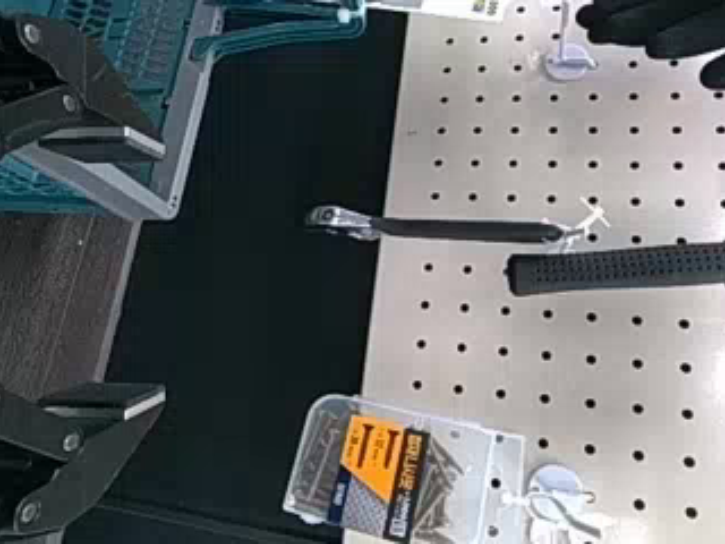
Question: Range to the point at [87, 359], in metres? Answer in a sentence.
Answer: In camera coordinates, the point at [87, 359] has a depth of 0.475 m.

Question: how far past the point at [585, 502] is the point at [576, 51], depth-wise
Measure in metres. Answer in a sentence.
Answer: Taking the point at [585, 502] as the reference, the point at [576, 51] is farther away by 0.085 m.

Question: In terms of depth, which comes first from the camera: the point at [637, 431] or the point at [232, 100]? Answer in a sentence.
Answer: Comparing the point at [637, 431] with the point at [232, 100], the nearer to the camera is the point at [637, 431].

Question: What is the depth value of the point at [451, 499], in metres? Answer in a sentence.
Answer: From where the picture was taken, the point at [451, 499] is about 0.245 m away.

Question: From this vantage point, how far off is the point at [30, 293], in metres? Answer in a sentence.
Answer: Looking through the camera, the point at [30, 293] is about 0.422 m away.

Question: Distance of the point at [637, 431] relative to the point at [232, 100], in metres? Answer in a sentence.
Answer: The segment joining the point at [232, 100] and the point at [637, 431] has a length of 0.455 m.

